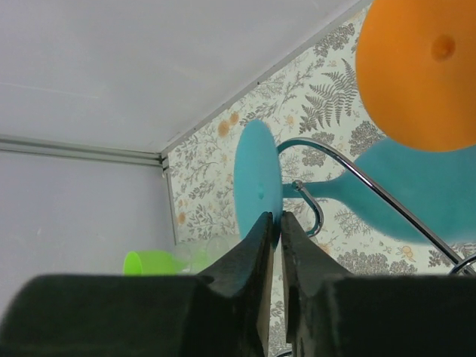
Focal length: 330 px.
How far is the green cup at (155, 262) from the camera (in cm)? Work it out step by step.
True size ≈ 12.0 cm
Opposite edges: (124, 262), (186, 262)
Size in pixels = 186 - 124 = 62 px
Distance = focal length · true size / size in pixels = 330 · 12.0 / 62 = 63.9 cm
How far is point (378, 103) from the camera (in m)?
0.138
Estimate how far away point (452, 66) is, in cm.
11.5
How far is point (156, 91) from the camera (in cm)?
65.1
